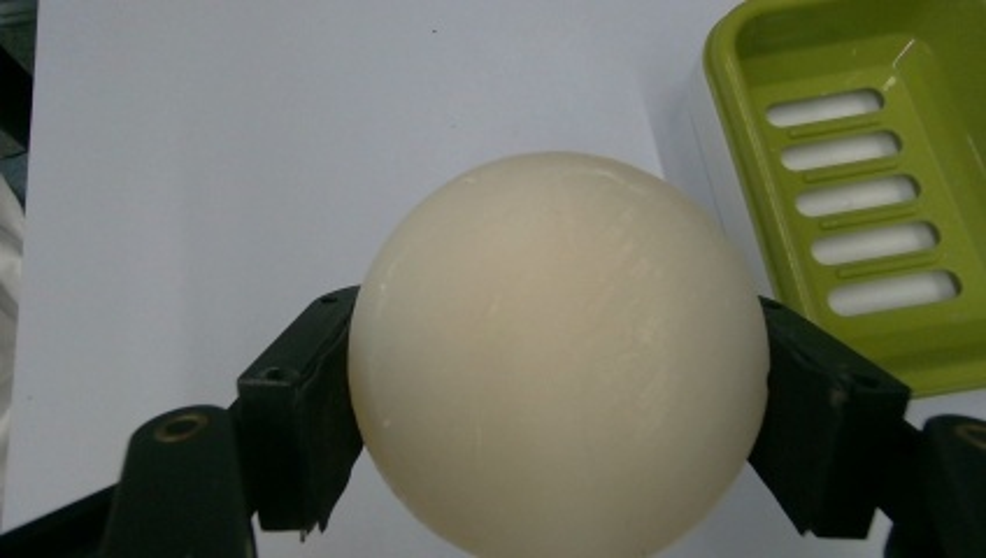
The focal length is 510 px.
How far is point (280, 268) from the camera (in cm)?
18.7
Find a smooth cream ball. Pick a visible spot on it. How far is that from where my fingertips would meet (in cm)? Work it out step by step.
Where the fingertips would meet: pixel (532, 308), depth ≈ 11.2 cm
Smooth cream ball: pixel (559, 366), depth ≈ 6.8 cm
Forward = object depth − fingertip depth = 6.8 − 11.2 = -4.4 cm
Right of the fingertips ≈ 0.0 cm
Down from the fingertips ≈ 0.5 cm
Distance = √(forward² + right² + down²) = √((-4.4)² + 0.0² + 0.5²) = 4.4 cm
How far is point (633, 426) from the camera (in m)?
0.068
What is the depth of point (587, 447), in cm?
6.8
